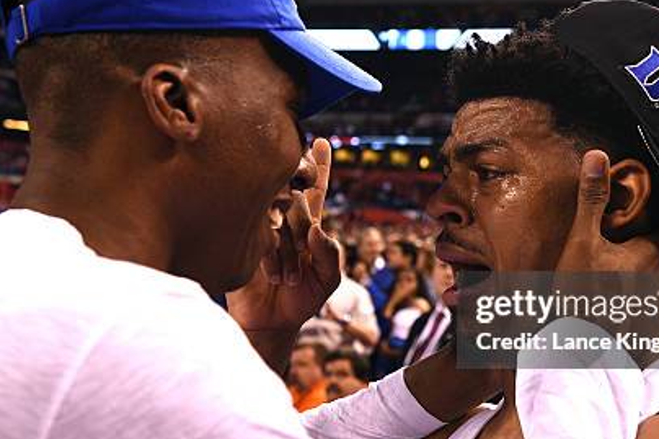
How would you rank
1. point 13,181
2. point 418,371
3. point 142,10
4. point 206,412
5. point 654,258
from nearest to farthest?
point 206,412 → point 142,10 → point 654,258 → point 418,371 → point 13,181

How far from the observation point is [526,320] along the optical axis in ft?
4.51

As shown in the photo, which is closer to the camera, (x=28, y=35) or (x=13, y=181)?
(x=28, y=35)

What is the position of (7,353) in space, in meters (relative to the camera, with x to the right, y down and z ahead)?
(-0.26, 0.11, 0.74)

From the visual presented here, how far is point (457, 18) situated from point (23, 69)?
30.9 metres

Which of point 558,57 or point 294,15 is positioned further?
point 558,57

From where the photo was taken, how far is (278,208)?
168 centimetres

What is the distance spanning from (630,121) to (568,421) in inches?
20.2

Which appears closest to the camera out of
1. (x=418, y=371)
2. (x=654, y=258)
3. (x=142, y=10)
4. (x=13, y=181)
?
(x=142, y=10)

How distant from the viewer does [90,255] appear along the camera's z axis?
850 mm

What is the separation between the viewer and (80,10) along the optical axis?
963 millimetres

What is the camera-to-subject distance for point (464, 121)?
152cm

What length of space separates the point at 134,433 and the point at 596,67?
3.01ft

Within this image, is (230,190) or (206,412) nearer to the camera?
(206,412)

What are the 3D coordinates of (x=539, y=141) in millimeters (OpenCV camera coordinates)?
(326, -122, 1411)

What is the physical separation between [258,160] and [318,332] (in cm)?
427

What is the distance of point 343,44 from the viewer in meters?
31.0

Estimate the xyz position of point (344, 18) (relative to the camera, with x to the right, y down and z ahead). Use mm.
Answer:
(544, -6983, 31785)

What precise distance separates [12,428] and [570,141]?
0.95 m

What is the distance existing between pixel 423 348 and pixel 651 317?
3.70 meters

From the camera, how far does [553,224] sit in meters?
1.36

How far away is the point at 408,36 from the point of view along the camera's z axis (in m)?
30.8

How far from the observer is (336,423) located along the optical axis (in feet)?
5.52
